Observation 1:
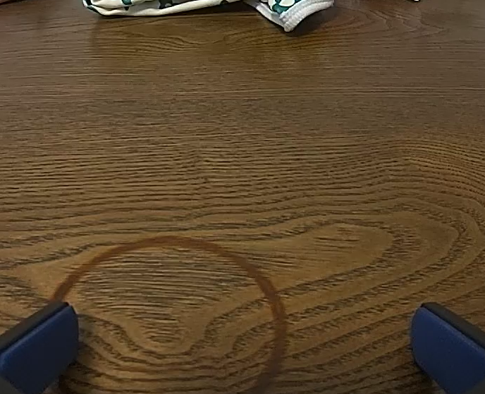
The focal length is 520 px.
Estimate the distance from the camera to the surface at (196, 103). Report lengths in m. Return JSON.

{"result_m": 0.268}

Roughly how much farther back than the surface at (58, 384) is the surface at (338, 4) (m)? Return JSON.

{"result_m": 0.245}

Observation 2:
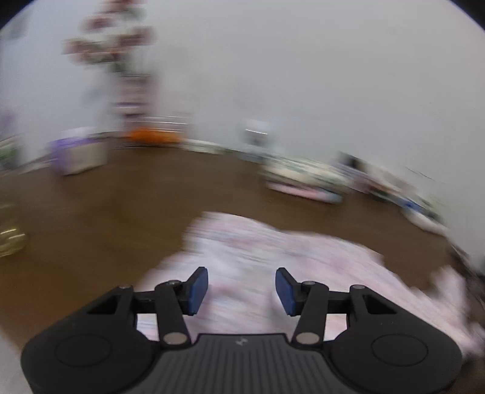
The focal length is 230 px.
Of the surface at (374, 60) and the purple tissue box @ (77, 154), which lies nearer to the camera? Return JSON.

{"result": "purple tissue box @ (77, 154)"}

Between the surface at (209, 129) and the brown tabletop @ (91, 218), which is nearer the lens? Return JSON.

{"result": "brown tabletop @ (91, 218)"}

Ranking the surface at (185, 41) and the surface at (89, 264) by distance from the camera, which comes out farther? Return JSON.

{"result": "surface at (185, 41)"}

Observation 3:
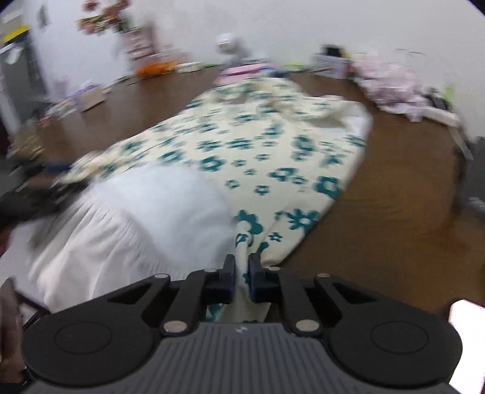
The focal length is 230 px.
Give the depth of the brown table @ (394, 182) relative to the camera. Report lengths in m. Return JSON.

{"result_m": 0.230}

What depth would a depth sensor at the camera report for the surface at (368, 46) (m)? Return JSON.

{"result_m": 0.456}

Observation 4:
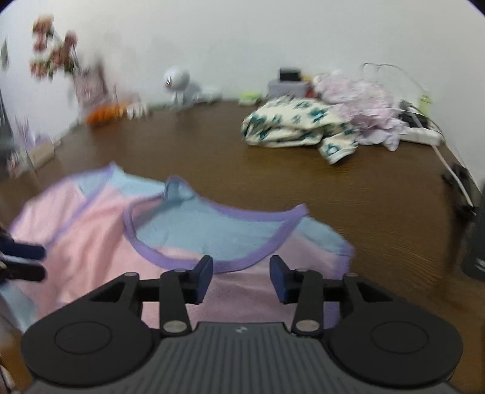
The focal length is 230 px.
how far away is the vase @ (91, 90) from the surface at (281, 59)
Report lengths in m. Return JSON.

{"result_m": 0.774}

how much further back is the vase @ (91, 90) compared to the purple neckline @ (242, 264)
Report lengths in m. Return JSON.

{"result_m": 0.511}

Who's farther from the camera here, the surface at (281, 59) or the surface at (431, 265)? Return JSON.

{"result": "surface at (281, 59)"}

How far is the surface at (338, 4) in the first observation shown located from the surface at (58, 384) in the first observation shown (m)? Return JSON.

{"result_m": 0.346}

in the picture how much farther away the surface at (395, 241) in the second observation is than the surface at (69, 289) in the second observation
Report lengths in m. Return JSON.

{"result_m": 0.230}

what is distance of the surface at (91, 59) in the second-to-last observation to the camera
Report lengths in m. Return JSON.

{"result_m": 1.045}

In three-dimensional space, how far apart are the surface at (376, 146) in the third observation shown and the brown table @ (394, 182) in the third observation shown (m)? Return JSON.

{"result_m": 0.080}

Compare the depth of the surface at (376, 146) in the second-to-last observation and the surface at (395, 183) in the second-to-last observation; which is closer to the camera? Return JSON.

{"result": "surface at (395, 183) in the second-to-last observation"}

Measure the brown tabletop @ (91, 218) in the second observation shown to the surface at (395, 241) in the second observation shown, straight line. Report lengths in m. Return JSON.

{"result_m": 0.606}

